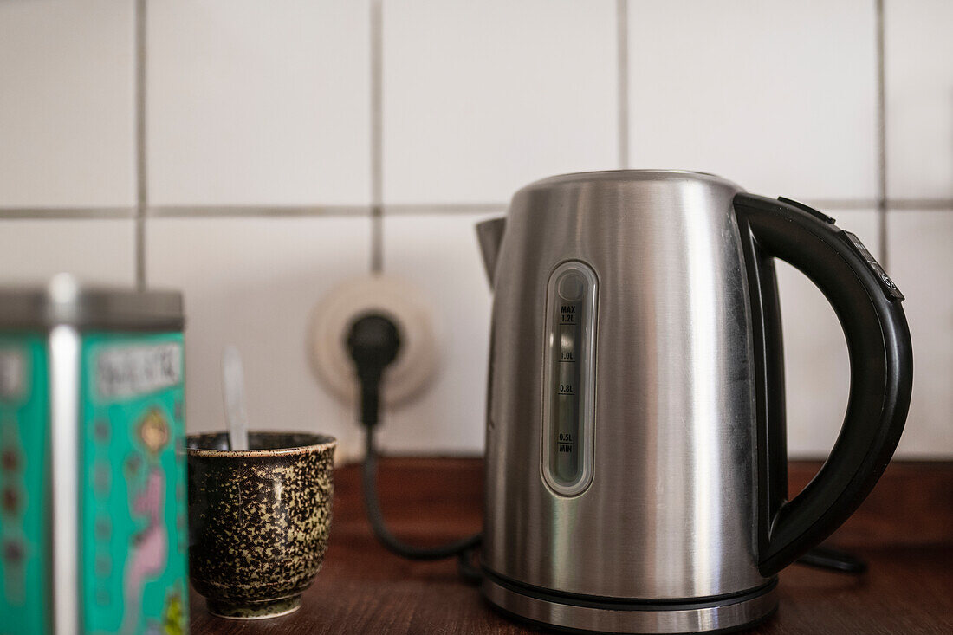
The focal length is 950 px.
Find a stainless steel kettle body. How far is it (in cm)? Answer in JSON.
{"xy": [666, 399], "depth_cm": 43.4}
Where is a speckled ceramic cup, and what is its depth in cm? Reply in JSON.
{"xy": [257, 520], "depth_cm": 45.2}
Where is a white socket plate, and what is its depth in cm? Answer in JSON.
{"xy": [388, 305], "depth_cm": 60.1}
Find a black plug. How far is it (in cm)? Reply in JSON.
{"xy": [372, 358], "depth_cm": 57.5}
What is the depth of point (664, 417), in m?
0.434
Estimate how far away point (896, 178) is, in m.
0.598
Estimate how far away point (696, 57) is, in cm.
60.2
